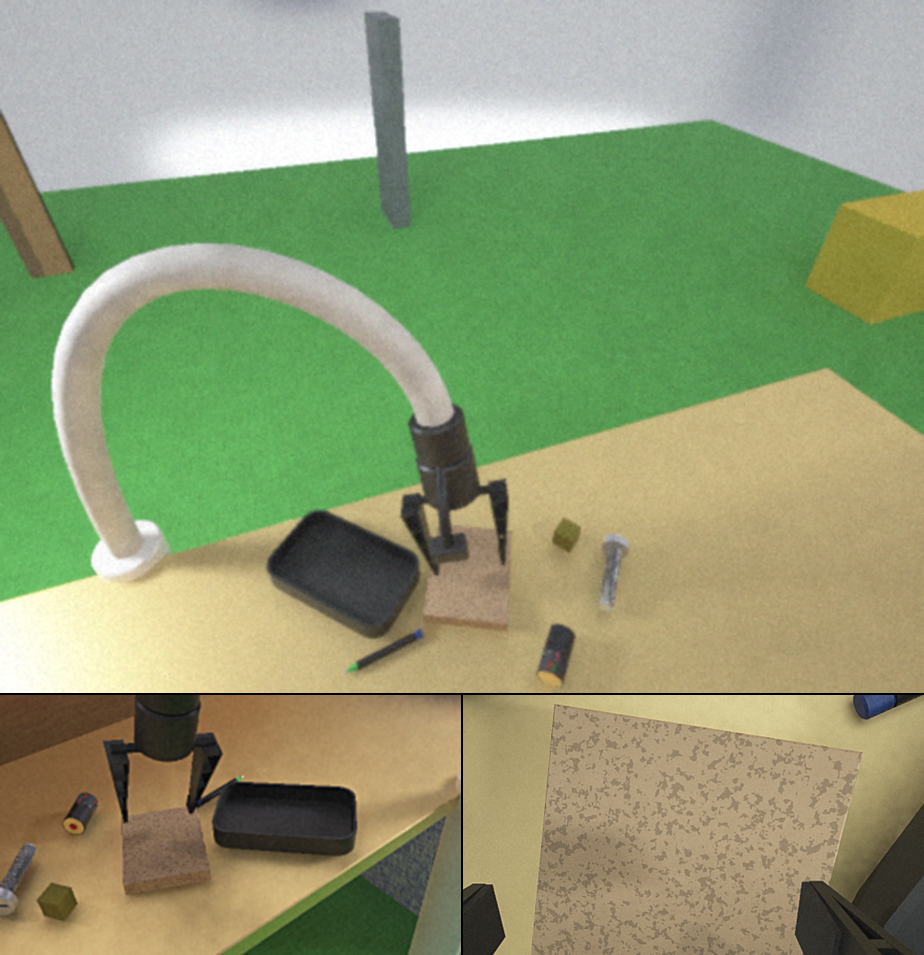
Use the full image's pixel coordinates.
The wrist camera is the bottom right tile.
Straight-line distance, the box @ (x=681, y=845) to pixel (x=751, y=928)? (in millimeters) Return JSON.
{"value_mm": 40}
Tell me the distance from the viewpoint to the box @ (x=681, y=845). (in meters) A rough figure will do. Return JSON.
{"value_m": 0.13}
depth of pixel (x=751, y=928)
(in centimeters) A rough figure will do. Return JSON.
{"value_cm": 13}
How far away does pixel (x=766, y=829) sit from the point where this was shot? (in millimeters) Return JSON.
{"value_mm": 124}
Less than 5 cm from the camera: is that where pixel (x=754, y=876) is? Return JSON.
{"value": false}
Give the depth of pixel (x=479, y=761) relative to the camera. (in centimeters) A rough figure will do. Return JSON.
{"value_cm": 16}
